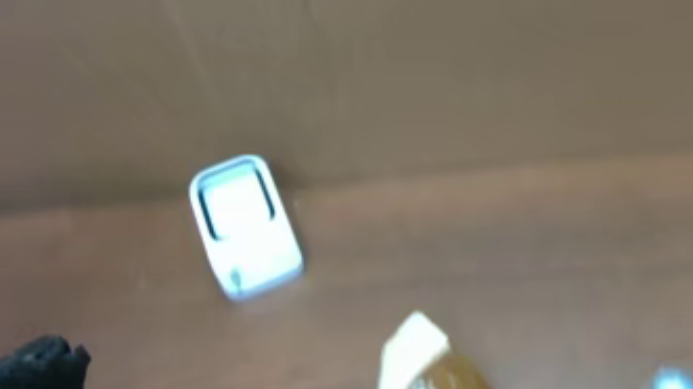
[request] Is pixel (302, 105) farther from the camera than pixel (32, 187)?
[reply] no
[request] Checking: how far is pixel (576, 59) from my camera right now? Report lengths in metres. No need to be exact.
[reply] Pixel (576, 59) sits about 0.69 meters away.
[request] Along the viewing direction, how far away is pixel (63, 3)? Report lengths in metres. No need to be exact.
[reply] 0.72 meters.
